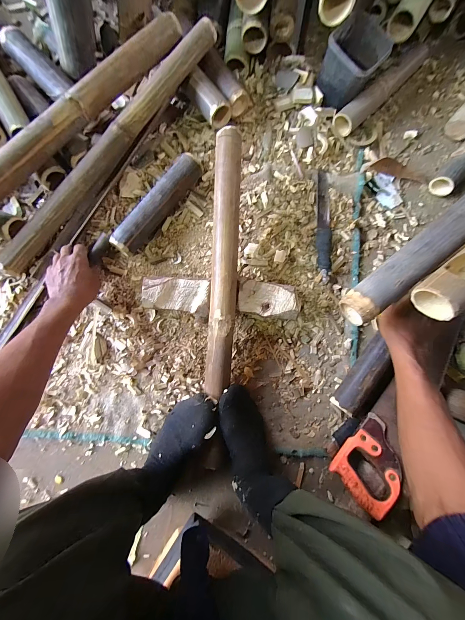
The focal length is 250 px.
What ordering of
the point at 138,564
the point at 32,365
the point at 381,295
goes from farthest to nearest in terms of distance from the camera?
the point at 138,564
the point at 381,295
the point at 32,365

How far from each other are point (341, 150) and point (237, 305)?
472 mm

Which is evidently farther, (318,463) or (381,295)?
(318,463)

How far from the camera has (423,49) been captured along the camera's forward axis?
61.0cm

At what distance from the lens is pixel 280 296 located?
52.9 cm

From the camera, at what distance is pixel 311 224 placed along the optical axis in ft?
1.940

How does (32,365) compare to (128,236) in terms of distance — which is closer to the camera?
(32,365)

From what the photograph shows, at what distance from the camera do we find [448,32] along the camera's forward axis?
654mm

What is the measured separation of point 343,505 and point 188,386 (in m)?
0.395

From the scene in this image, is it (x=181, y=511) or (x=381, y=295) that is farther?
(x=181, y=511)

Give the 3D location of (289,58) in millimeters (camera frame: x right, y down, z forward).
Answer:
(133, -584, 581)

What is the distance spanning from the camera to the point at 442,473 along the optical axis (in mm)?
310

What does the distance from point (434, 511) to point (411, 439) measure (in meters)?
0.082

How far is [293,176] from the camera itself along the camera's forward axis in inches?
23.77

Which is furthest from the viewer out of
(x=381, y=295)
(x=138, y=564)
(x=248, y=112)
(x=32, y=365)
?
(x=248, y=112)

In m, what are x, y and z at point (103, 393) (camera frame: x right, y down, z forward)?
(-0.279, 0.180, 0.540)

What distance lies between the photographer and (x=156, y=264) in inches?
22.57

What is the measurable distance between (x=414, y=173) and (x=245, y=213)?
1.444 feet

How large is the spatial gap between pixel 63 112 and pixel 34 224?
8.51 inches

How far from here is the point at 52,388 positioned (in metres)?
0.525

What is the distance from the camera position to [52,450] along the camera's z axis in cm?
52.3

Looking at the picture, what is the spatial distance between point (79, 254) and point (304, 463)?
632mm

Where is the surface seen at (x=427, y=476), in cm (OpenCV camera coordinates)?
(24.8, 21.2, 31.7)
